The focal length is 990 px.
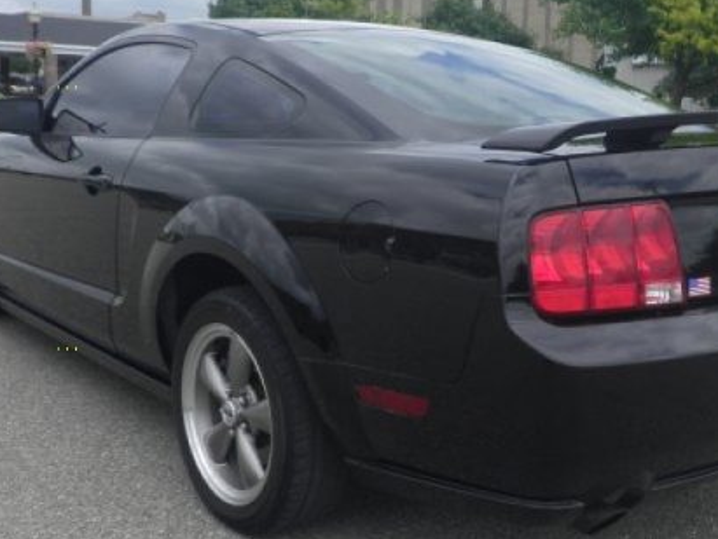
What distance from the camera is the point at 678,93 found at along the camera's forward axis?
31.4 metres

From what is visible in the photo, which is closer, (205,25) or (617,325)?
(617,325)

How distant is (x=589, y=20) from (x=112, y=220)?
30204 mm

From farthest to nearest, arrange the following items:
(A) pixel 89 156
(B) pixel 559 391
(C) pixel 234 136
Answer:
1. (A) pixel 89 156
2. (C) pixel 234 136
3. (B) pixel 559 391

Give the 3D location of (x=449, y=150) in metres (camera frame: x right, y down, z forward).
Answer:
(0.22, -0.29, 2.44)

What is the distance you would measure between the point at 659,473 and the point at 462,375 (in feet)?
1.68

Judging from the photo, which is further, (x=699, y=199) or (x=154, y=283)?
(x=154, y=283)

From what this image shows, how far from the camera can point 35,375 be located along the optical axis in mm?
4383

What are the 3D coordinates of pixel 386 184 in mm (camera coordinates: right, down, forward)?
(69, -209, 2423)

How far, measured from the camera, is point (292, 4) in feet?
180

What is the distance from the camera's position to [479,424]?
2.21 m

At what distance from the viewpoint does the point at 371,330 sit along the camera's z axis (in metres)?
2.38

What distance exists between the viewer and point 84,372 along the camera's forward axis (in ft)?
14.6

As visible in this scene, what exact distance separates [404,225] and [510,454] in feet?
1.89

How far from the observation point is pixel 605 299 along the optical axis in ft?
7.12

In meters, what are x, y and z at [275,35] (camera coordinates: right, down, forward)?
(-0.28, -0.79, 3.35)

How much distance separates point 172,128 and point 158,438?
1.13 metres

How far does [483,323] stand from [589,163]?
441mm

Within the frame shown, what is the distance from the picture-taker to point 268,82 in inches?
123

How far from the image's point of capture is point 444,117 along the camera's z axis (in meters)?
2.83

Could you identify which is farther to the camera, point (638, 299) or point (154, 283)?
point (154, 283)

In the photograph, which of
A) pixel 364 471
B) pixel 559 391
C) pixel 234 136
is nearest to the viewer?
pixel 559 391

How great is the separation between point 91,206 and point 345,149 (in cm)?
139
